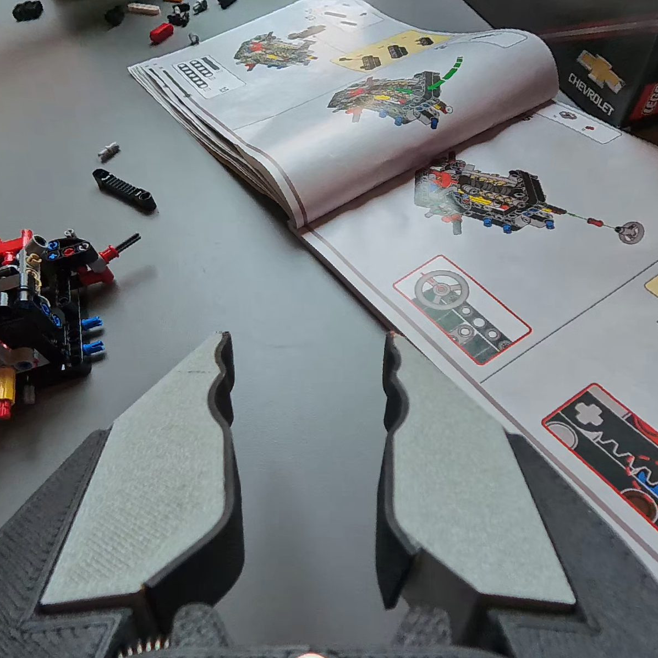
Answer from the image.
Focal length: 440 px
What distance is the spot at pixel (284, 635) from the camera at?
5.3 in from the camera.
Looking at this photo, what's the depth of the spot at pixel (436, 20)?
Around 15.6 in.
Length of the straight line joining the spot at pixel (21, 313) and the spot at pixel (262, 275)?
I get 4.4 in.
